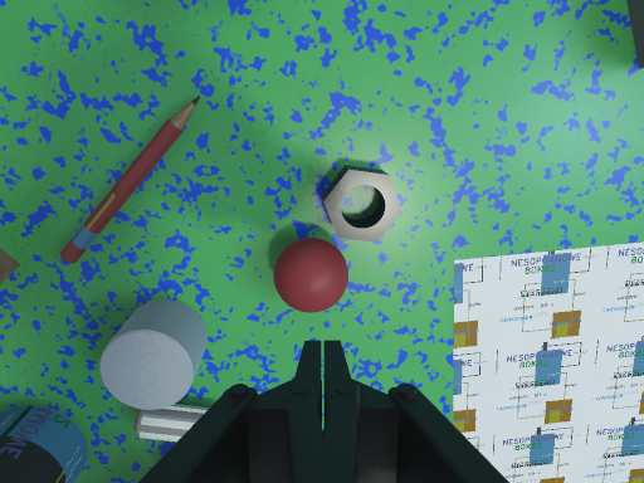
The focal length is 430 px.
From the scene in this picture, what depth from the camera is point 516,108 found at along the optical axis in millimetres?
248

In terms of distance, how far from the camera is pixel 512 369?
11.71 inches

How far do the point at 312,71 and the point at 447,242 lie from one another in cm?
12.9

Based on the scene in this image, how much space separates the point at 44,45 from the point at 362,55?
0.17 m

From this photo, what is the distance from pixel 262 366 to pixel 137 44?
204mm

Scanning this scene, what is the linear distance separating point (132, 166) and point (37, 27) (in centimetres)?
8.3

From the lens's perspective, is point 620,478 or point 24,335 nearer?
point 24,335

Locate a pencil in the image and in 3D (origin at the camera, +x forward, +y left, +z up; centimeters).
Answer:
(127,184), at (24.0, 10.8, 3.2)

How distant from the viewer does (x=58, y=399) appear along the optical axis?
0.29 metres

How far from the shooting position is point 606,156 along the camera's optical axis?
0.26 meters

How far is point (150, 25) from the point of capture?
227mm

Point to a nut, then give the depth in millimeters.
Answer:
(367, 224), 248 millimeters

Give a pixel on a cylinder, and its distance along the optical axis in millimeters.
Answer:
(155, 355), 236 millimeters

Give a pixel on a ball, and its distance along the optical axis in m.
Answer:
[311,274], 0.227 m

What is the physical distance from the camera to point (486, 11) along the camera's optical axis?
23.2 centimetres

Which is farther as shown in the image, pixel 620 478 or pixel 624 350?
pixel 620 478

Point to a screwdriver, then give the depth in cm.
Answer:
(166, 421), 27.2 cm

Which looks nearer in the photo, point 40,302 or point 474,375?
point 40,302

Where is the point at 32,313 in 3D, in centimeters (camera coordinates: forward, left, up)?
(26.9, 18.0, -4.5)

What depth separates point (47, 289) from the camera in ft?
0.87

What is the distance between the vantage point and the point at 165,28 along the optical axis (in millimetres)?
227

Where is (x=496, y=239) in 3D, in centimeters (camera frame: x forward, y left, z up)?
(27.0, -10.8, 0.1)
